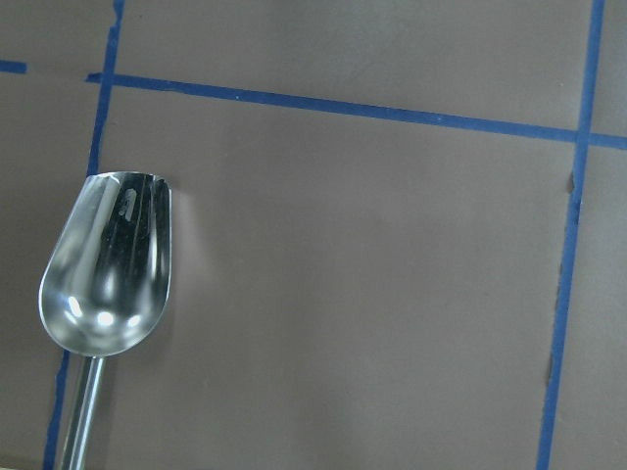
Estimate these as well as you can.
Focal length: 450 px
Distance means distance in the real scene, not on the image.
Input: Determine the distance from pixel (364, 256) to pixel (307, 179). A rough figure will do. Reply in plain English.
Output: I'd say 80 mm.
Input: Judge whether pixel (307, 179) lies more than 200 mm away from the camera. Yes or no?
Output: yes
Input: Distance, pixel (519, 213) to pixel (430, 285)? A rough figure will do. Reply in plain English.
Output: roughly 94 mm
Input: what is distance between pixel (49, 401) and pixel (20, 114)
A rough figure will do. Reply in plain English.
Output: Approximately 247 mm.
Input: What's the range from the camera to pixel (519, 213)? A rough figure will do. Reply in plain English.
Output: Approximately 372 mm.
Input: Distance of pixel (55, 166) from the lens? A rough figure will do. Reply in plain English.
Output: I'd estimate 387 mm.
